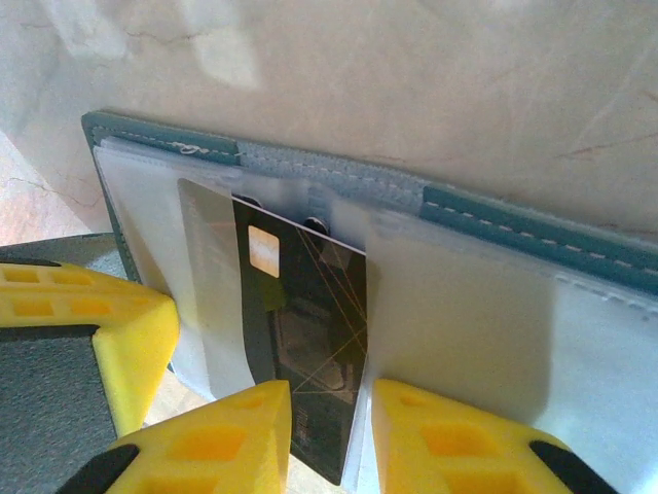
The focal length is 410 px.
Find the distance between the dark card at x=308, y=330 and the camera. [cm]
9 cm.
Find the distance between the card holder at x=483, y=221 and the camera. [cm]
7 cm.
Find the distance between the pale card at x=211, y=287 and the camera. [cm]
11 cm.
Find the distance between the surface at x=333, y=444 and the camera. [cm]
11 cm.
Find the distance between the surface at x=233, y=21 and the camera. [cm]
8 cm.
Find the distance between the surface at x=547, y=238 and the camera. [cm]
6 cm.
